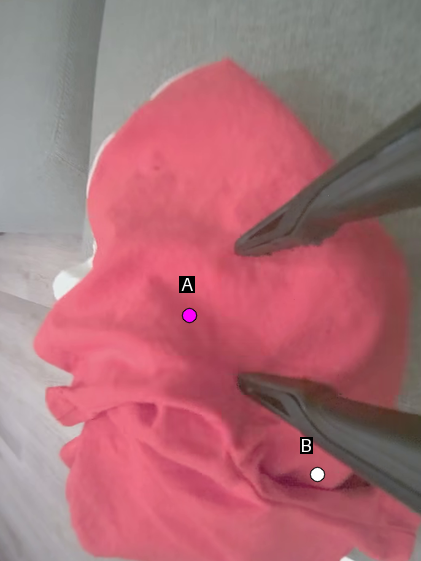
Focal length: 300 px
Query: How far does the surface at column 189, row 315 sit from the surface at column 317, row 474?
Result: 7.2 cm
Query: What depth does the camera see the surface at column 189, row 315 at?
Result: 10.3 cm
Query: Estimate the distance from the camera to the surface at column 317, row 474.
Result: 9.6 cm
